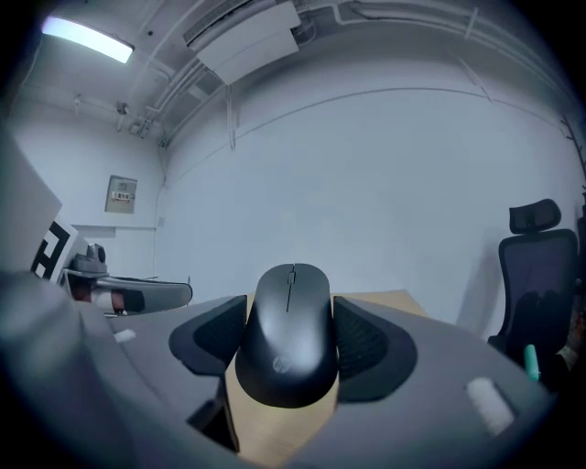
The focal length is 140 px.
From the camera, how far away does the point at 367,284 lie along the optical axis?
0.682 m

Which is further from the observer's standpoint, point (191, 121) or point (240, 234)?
point (191, 121)

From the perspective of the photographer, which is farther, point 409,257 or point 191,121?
point 191,121

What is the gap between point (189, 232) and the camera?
1.248m

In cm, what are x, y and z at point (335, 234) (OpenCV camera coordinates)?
(24.4, 2.0, 75.6)

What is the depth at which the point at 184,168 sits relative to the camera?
1.350 metres

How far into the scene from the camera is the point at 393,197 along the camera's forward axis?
64.4 cm

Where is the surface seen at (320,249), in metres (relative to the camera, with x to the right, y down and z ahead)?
(0.161, 0.111, 0.784)

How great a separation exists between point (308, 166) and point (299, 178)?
9.2cm

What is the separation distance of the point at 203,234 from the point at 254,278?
2.153 ft

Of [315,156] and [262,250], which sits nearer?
[315,156]

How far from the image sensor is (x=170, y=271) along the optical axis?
56.86 inches

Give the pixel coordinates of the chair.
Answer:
(543, 274)

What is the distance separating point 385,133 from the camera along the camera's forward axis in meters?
0.645

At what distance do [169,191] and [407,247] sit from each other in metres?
2.502

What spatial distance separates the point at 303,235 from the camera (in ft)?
2.696

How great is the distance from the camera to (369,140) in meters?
0.683

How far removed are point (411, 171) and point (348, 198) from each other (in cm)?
40.6

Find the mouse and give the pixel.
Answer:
[290,334]
